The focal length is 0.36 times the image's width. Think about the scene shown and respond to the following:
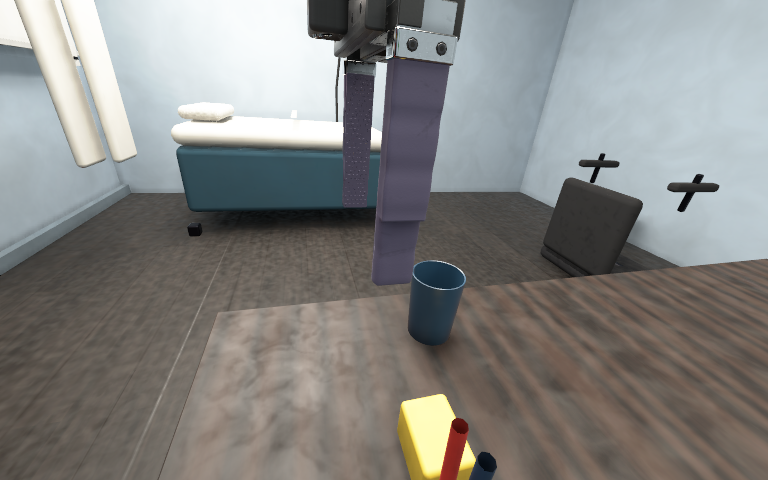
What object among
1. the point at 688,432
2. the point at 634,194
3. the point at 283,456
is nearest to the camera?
the point at 283,456

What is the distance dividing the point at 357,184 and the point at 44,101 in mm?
3130

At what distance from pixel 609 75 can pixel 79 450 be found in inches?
172.38

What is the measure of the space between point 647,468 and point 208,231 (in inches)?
104.62

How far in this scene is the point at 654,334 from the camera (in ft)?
1.631

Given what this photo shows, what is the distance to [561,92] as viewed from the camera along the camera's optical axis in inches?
135.41

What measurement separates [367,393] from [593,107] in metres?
3.830

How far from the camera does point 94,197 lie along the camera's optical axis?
2554 mm

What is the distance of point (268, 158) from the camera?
2.153 m

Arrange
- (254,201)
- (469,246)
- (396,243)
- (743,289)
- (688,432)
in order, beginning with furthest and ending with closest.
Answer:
1. (469,246)
2. (254,201)
3. (743,289)
4. (688,432)
5. (396,243)

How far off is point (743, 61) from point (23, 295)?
15.188 feet

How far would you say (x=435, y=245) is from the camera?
7.983 feet

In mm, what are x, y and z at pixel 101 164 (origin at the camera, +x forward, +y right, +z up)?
(2663, -2547, 681)

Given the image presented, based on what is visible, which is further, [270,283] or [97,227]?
[97,227]

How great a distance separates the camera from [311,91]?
298.5 cm

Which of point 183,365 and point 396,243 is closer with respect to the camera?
point 396,243

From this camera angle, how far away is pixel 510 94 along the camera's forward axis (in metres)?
3.519

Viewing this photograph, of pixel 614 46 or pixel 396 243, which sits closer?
pixel 396 243

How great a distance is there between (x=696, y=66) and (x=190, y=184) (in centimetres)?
389.3

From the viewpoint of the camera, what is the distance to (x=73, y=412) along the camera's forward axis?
1.034 metres

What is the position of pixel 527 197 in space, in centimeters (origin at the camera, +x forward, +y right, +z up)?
(393.8, 191.3, 56.7)

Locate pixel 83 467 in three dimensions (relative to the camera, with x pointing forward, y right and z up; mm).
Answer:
(893, -908, -688)

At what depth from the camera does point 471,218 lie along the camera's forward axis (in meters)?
3.064
